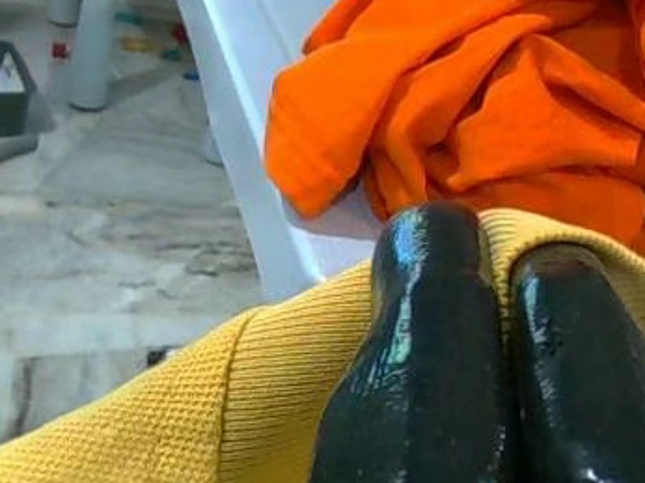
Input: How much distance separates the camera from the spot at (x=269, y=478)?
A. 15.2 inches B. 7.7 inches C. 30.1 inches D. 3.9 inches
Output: D
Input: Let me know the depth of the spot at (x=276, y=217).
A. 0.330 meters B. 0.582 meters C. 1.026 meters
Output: A
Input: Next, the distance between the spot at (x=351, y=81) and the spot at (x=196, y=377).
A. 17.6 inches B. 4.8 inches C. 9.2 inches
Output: C
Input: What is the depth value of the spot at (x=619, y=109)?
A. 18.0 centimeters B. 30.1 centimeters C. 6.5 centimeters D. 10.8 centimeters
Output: B
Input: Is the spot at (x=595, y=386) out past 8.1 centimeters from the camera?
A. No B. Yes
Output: A
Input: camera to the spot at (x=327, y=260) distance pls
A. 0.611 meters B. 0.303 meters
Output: B
